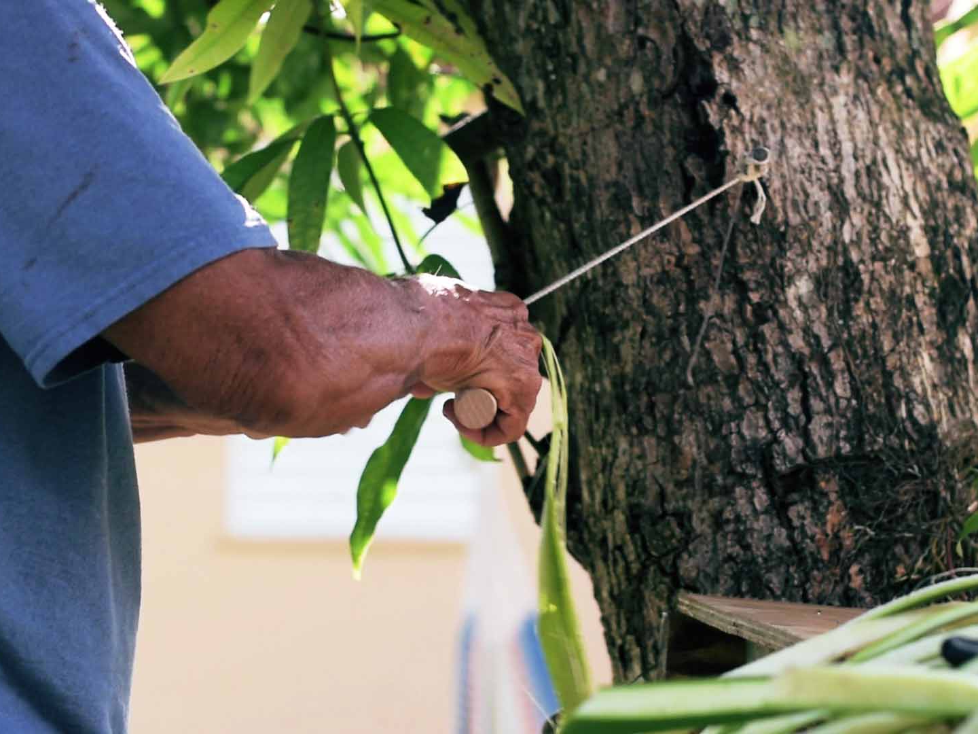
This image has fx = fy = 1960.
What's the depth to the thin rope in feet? 5.1 feet
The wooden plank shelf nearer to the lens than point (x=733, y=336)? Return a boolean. true
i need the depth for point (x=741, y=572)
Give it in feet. 5.1 feet
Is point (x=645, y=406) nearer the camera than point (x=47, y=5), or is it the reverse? point (x=47, y=5)
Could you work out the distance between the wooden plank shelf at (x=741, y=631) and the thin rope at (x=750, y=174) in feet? 1.3 feet
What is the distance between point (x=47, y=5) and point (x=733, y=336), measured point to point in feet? 2.0 feet
